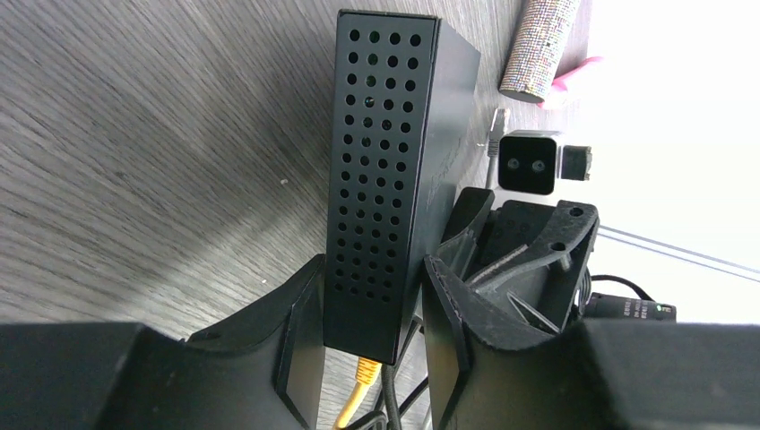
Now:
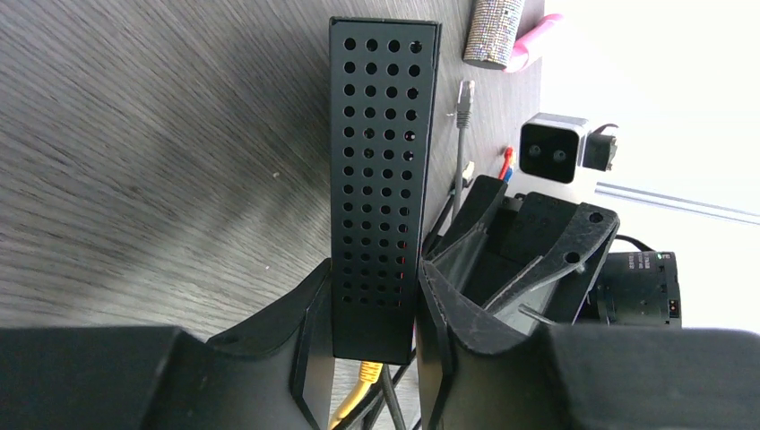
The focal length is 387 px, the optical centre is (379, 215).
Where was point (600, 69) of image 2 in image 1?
[643, 116]
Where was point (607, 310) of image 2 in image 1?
hidden
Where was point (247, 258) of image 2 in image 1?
[242, 268]
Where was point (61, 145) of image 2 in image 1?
[39, 115]
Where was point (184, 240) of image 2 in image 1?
[171, 239]
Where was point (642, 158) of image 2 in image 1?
[683, 212]
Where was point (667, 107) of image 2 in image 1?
[714, 160]
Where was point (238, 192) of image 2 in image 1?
[239, 194]
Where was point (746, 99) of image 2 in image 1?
out of view
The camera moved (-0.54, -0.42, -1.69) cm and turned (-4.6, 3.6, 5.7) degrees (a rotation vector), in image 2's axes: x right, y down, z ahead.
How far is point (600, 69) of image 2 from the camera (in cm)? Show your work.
Match in image 1: (643, 116)
Lens distortion: small
Without the rotation = (643, 116) rotated by (4.6, -3.6, -5.7) degrees = (603, 62)
Shift in y = 62 - 69 = -7 px, too small to triangulate
Estimated depth: about 63.8 cm
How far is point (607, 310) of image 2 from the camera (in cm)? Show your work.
Match in image 1: hidden, so can't triangulate
Estimated depth: about 28.2 cm
